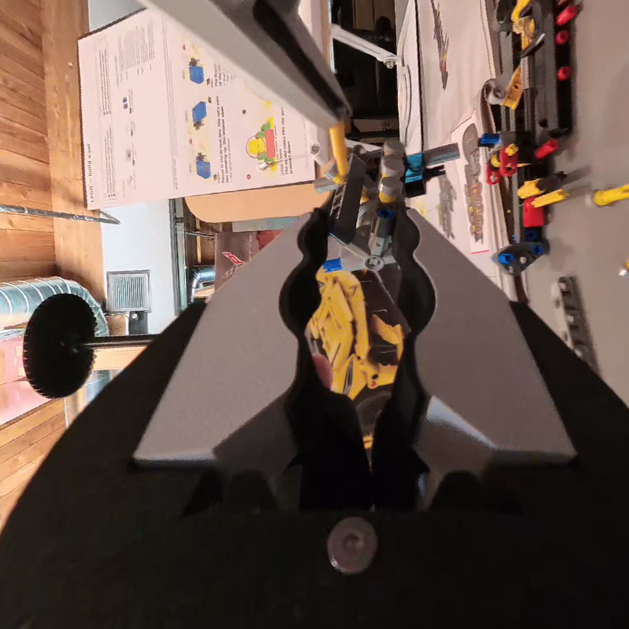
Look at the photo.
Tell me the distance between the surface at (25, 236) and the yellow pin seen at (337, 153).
About 14.3 ft, straight-line.

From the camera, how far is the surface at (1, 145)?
Close to 11.2 ft.

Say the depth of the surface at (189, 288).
Roughly 15.0 ft from the viewpoint.

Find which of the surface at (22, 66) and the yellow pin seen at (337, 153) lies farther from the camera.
The surface at (22, 66) sits farther back.

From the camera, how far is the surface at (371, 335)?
Around 1.5 ft.

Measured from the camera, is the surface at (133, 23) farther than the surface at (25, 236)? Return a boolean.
False

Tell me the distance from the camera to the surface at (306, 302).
It's about 0.3 ft away.

